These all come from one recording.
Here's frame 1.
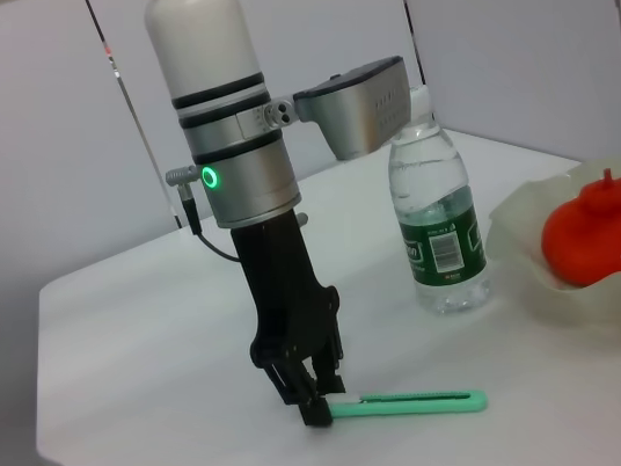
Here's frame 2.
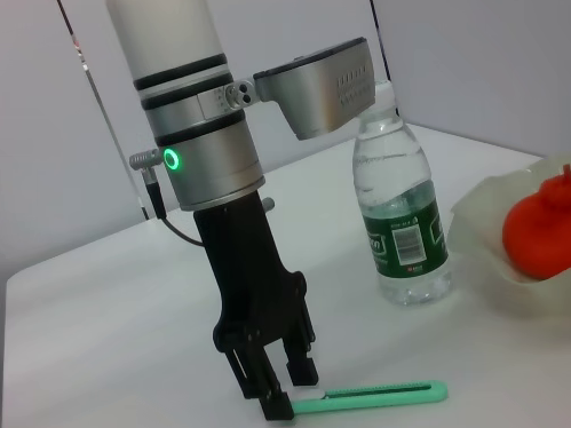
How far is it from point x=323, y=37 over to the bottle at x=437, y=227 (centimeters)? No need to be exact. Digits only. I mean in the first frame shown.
52

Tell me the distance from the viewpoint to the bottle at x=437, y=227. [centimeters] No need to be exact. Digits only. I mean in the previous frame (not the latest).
53

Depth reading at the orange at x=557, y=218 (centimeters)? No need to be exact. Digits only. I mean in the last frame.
52

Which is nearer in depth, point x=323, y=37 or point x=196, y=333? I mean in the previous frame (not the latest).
point x=196, y=333

